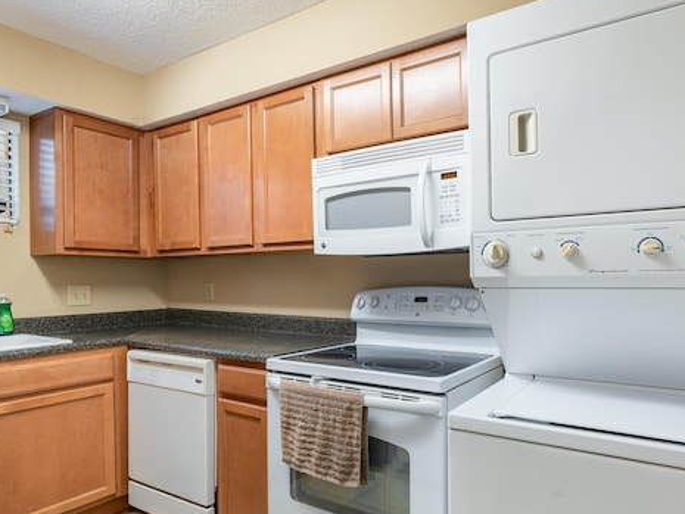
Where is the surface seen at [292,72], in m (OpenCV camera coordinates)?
(-0.22, -0.84, 2.23)

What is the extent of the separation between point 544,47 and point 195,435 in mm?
1982

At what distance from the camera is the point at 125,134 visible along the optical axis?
292 cm

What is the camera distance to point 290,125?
7.46 feet

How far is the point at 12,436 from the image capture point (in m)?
2.07

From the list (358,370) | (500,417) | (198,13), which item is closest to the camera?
(500,417)

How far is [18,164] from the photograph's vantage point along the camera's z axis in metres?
2.74

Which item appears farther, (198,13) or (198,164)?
(198,164)

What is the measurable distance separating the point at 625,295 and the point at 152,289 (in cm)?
298

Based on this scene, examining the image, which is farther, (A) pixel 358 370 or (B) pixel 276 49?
(B) pixel 276 49

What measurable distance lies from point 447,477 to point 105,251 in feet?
7.47

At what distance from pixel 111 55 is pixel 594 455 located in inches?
116

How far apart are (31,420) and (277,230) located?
131cm

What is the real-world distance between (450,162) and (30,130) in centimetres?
237

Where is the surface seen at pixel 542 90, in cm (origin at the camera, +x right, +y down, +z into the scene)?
(49, -41, 112)

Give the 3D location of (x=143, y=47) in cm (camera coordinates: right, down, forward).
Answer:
(-102, -109, 263)

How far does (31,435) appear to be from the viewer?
212cm

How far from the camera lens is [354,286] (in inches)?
94.1

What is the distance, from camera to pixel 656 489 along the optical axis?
2.52 feet

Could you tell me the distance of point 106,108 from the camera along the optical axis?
9.15 ft

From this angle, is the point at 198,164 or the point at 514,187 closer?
the point at 514,187

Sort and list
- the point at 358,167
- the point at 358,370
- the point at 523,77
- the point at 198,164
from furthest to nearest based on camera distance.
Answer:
the point at 198,164
the point at 358,167
the point at 358,370
the point at 523,77

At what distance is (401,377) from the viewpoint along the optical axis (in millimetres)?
1432
